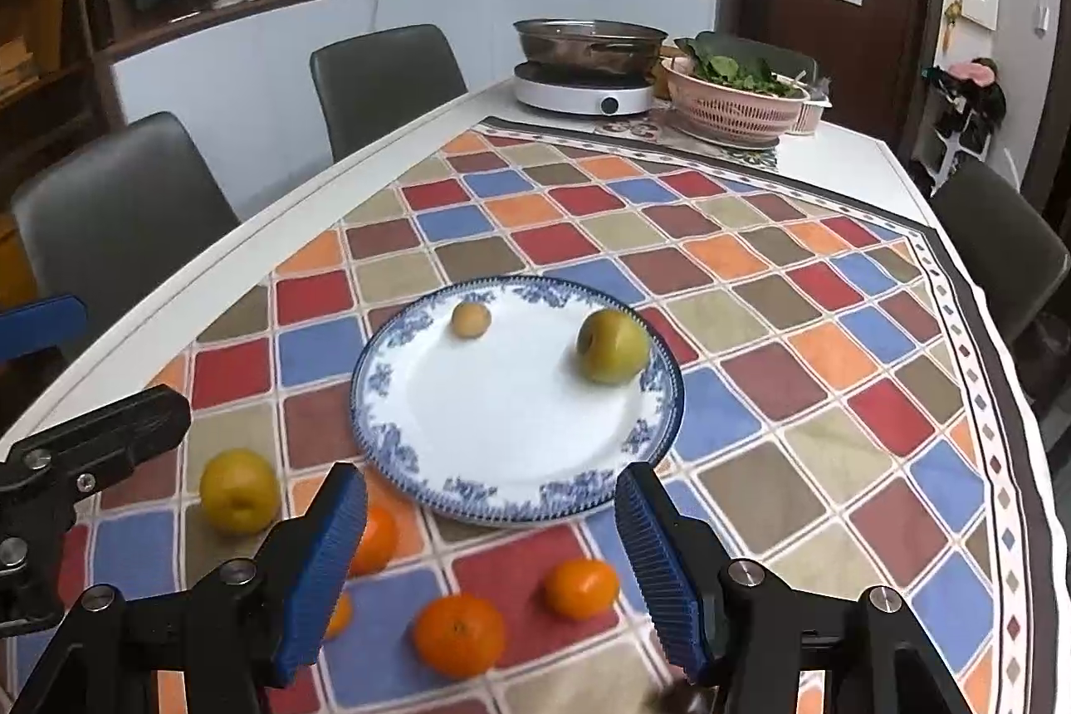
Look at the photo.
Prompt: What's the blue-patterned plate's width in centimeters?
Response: 21.3

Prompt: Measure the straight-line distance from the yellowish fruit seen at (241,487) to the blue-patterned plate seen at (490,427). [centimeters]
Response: 15.2

